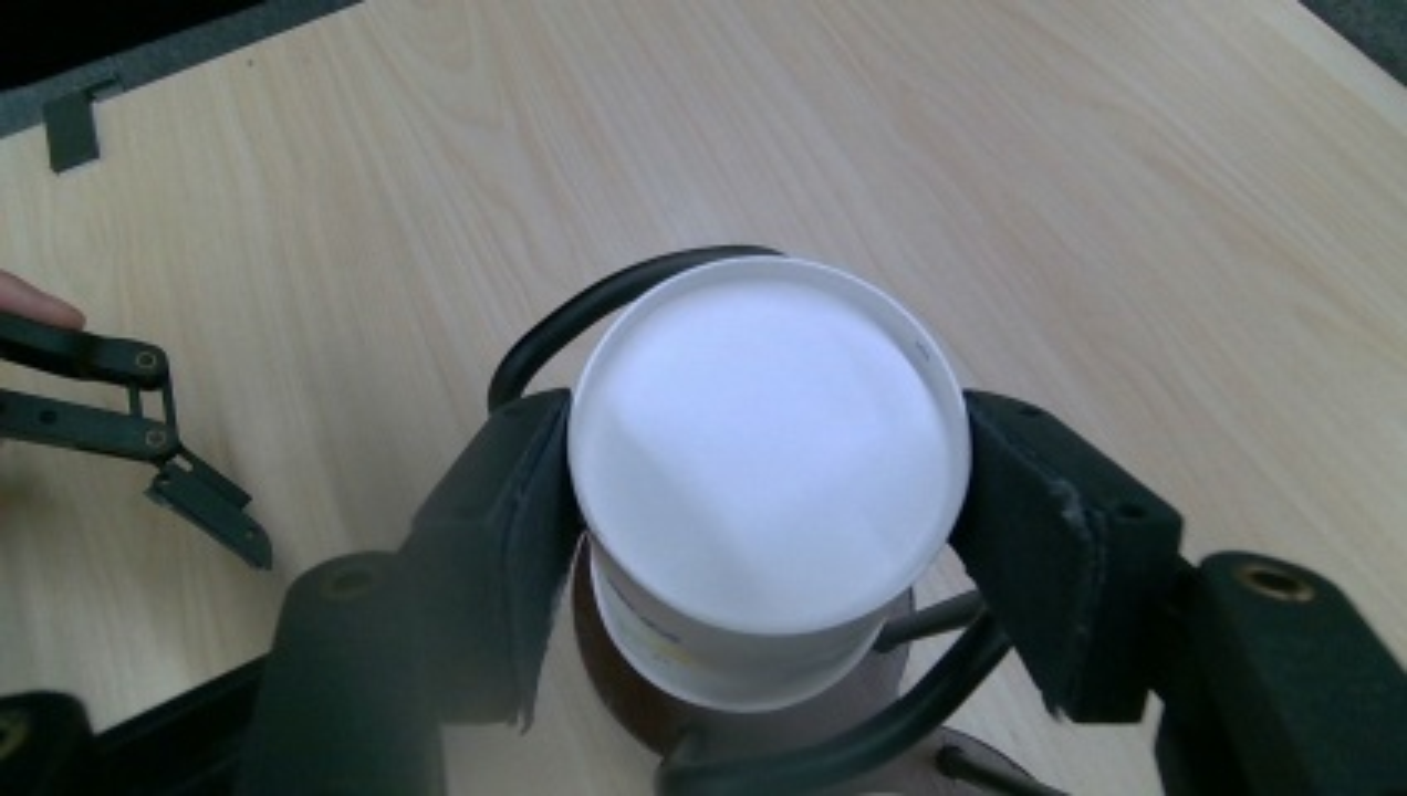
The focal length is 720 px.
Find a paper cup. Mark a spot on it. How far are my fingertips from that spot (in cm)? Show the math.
Where the fingertips would meet: at (759, 439), depth ≈ 11.2 cm
Paper cup: at (768, 456), depth ≈ 8.8 cm
Ahead = object depth - fingertip depth = 8.8 - 11.2 = -2.4 cm
Right of the fingertips ≈ -0.1 cm
Down from the fingertips ≈ 0.1 cm
Straight-line distance = √(ahead² + right² + down²) = √((-2.4)² + (-0.1)² + 0.1²) = 2.4 cm
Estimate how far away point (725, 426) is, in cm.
9.0
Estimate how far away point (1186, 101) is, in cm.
30.4
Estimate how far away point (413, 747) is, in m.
0.049
